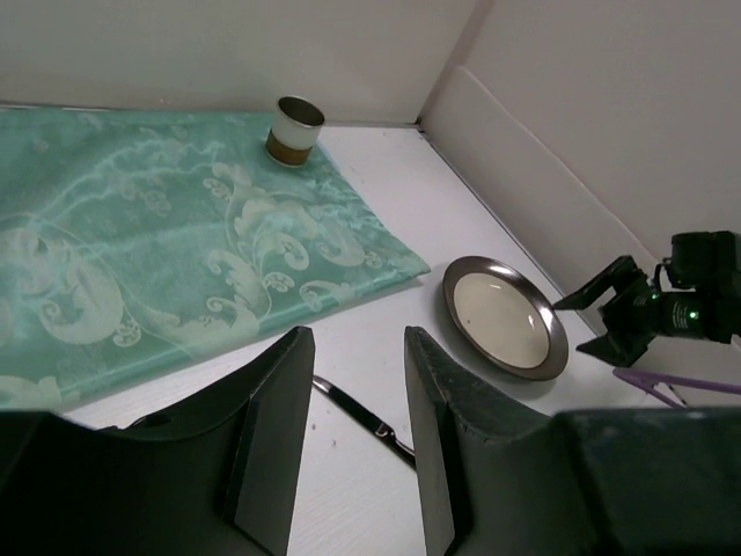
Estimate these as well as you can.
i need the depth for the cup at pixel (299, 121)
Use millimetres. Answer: Looks like 693 millimetres.
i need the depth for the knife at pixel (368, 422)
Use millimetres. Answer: Looks like 491 millimetres.
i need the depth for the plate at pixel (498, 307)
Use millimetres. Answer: Looks like 708 millimetres.
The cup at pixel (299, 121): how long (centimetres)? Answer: It's about 10.2 centimetres long.
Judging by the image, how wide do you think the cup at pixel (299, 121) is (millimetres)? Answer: It measures about 65 millimetres.
